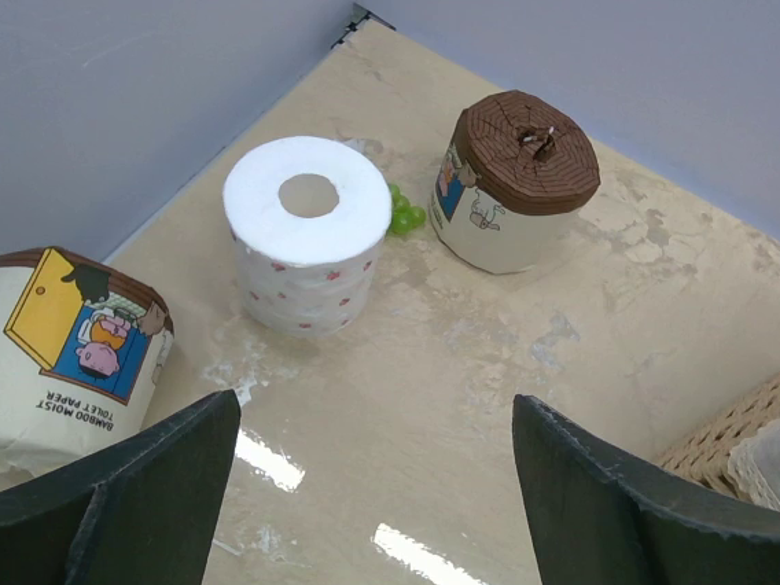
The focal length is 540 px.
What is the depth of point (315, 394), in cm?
41.2
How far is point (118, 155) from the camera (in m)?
0.427
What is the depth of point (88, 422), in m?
0.291
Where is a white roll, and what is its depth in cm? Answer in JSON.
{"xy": [305, 228], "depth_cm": 34.1}
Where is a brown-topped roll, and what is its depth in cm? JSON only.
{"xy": [511, 180], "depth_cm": 39.7}
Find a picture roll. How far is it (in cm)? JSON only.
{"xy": [58, 345], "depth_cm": 29.0}
